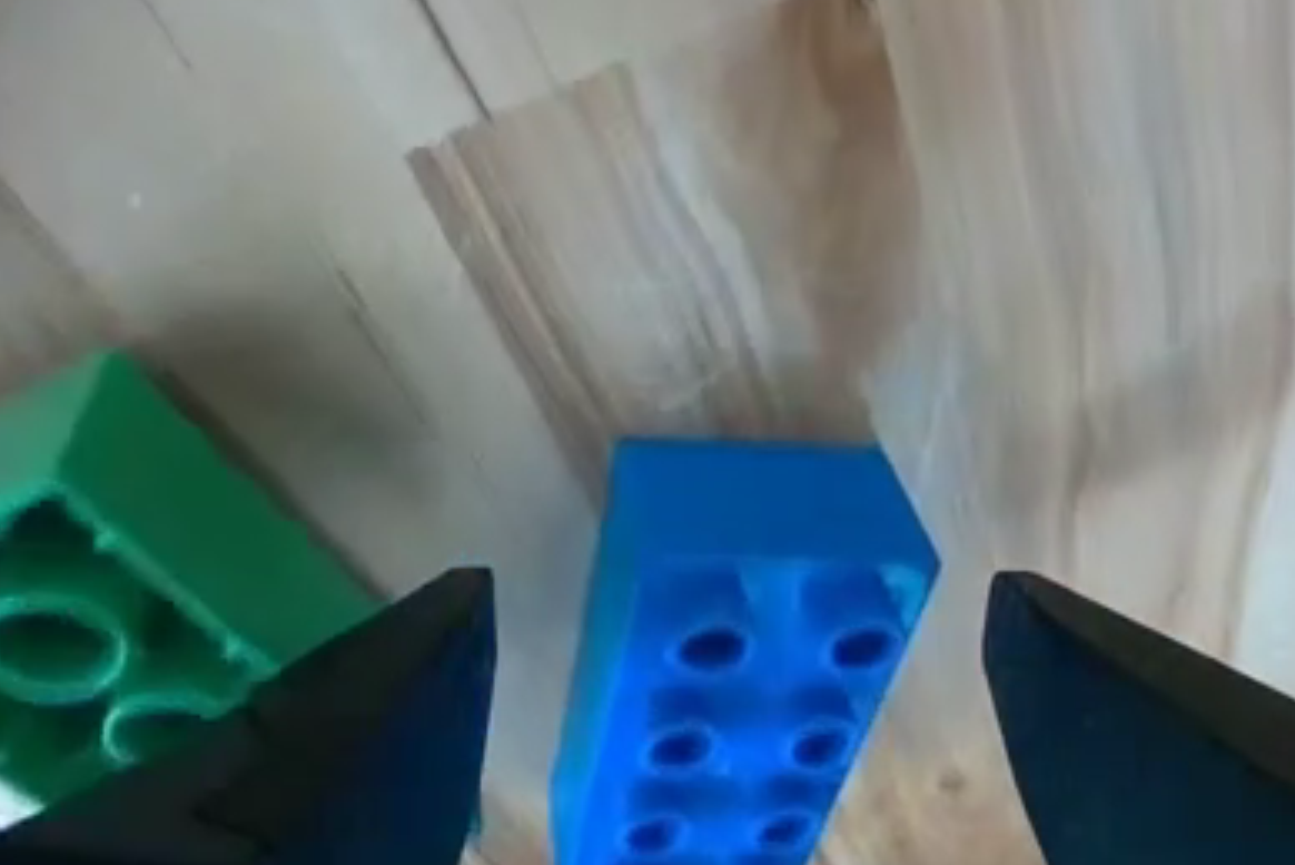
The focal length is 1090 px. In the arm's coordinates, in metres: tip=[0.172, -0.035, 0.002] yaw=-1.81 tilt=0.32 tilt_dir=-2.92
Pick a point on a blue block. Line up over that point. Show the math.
Blue block: pixel (729, 676)
Where the gripper would land: (761, 626)
Offset right in the image ≈ -0.003 m
Offset up in the image ≈ -0.006 m
Image right, in the arm's axes = (cos(yaw), sin(yaw)) = (cos(-1.81), sin(-1.81)) = (-0.237, -0.972)
Image up, in the arm's axes = (-sin(yaw), cos(yaw)) = (0.972, -0.237)
Move = offset right × image right + offset up × image up = -0.003 × (-0.237, -0.972) + (-0.006) × (0.972, -0.237) = (-0.005, 0.004) m
New position = tip + move = (0.172, -0.035) + (-0.005, 0.004) = (0.167, -0.031) m
Length of the move = √((-0.005)² + 0.004²) = 0.006 m
Already lined up (within 0.02 m)? 0.006 < 0.02, so yes
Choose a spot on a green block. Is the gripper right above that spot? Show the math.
Green block: pixel (38, 612)
Where the gripper would land: (761, 626)
Offset right in the image ≈ -0.067 m
Offset up in the image ≈ 0.010 m
Image right, in the arm's axes = (cos(yaw), sin(yaw)) = (cos(-1.81), sin(-1.81)) = (-0.237, -0.972)
Image up, in the arm's axes = (-sin(yaw), cos(yaw)) = (0.972, -0.237)
Move = offset right × image right + offset up × image up = -0.067 × (-0.237, -0.972) + 0.010 × (0.972, -0.237) = (0.026, 0.063) m
New position = tip + move = (0.172, -0.035) + (0.026, 0.063) = (0.198, 0.028) m
Length of the move = √(0.026² + 0.063²) = 0.068 m
Lined up (within 0.02 m)? 0.068 ≥ 0.02, so no
